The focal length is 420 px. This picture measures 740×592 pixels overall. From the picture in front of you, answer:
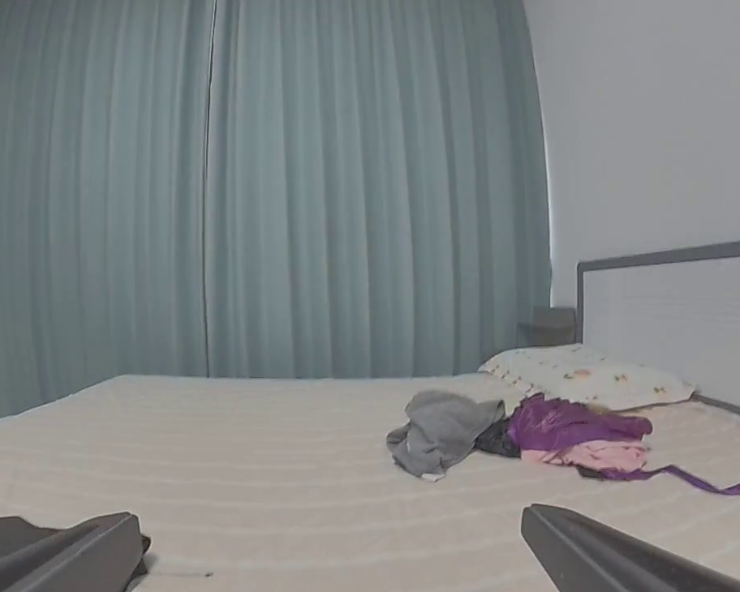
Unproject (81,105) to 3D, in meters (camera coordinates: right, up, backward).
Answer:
(-1.535, 1.056, -1.852)

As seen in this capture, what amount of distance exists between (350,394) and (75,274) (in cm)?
159.2

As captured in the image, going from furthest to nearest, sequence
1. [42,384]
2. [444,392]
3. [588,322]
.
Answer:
[42,384] > [588,322] > [444,392]

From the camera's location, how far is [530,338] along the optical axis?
2.03m

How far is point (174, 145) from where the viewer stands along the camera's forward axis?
189.3 centimetres

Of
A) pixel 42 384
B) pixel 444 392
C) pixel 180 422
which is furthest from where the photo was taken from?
pixel 42 384

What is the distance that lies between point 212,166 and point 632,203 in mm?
1798

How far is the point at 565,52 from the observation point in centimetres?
170.3

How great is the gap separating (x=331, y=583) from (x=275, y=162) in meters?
1.84

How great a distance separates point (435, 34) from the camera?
6.535 ft

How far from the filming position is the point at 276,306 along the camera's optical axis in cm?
193.5

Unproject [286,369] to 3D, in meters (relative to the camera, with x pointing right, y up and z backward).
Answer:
(-0.388, -0.346, -1.938)

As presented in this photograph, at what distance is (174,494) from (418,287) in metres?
1.54

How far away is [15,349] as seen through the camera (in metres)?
1.82

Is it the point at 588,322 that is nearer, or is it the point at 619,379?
the point at 619,379

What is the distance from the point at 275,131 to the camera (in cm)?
192.9

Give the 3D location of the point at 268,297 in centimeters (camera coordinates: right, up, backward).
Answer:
(-47.0, -0.5, -193.2)

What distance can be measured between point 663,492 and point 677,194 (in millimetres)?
970

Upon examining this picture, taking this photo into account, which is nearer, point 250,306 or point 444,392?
point 444,392

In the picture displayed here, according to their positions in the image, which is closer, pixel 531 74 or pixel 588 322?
pixel 588 322

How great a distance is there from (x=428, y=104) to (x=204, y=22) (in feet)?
4.14

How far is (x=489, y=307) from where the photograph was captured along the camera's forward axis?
2046mm

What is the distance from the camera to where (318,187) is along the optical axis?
194.7 cm
